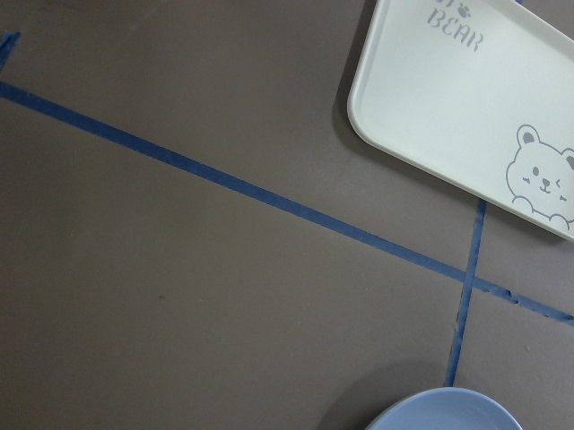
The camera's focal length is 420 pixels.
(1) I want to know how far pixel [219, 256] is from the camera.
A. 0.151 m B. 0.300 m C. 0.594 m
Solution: B. 0.300 m
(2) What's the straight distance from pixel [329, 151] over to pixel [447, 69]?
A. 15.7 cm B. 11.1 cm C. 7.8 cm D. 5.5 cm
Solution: A. 15.7 cm
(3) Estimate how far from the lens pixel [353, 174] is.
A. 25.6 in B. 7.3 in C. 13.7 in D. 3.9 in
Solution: C. 13.7 in
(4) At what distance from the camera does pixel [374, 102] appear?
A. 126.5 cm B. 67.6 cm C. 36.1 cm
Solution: C. 36.1 cm
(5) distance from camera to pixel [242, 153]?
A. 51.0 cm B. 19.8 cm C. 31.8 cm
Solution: C. 31.8 cm
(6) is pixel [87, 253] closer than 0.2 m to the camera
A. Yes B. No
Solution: B. No
